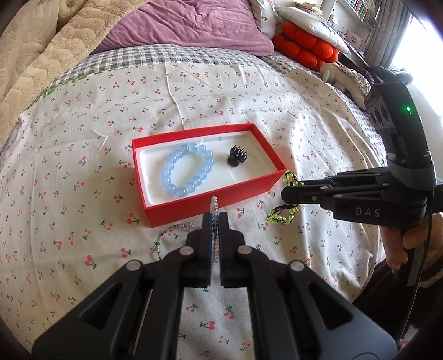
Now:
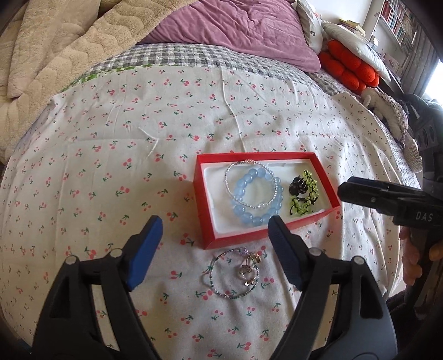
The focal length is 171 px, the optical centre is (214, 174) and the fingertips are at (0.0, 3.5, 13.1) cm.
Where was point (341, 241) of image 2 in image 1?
[299, 206]
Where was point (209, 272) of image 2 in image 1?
[156, 248]
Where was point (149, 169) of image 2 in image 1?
[99, 162]
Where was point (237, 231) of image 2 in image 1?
[163, 203]
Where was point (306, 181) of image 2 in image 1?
[243, 149]
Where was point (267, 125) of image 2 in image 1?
[210, 107]
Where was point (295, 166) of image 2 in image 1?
[234, 138]
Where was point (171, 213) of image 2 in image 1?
[117, 196]
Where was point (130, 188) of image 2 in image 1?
[85, 181]
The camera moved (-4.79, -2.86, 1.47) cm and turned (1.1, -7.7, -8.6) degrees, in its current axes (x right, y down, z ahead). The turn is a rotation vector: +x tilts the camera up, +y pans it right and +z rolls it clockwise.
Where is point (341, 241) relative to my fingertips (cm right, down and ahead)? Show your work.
Same point in image 1: (299, 206)
Lens distortion: too large to triangulate
Depth ≈ 19.4 cm
Right of the camera ≈ 19.7 cm
Down from the camera ≈ 10.3 cm
From the fingertips = (right, down, depth) − fingertips = (19.7, 10.3, 19.4) − (0.0, 3.5, 13.1) = (19.7, 6.8, 6.3) cm
Is that point where the fingertips would close? no
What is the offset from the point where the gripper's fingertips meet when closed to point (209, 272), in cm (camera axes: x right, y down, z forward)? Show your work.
Same point in image 1: (156, 248)
Lens distortion: too large to triangulate
Depth ≈ 16.4 cm
Right of the camera ≈ -0.5 cm
Down from the camera ≈ 10.6 cm
From the fingertips = (right, down, depth) − fingertips = (-0.5, 10.6, 16.4) − (0.0, 3.5, 13.1) = (-0.5, 7.1, 3.3) cm
Is that point where the fingertips would close? no
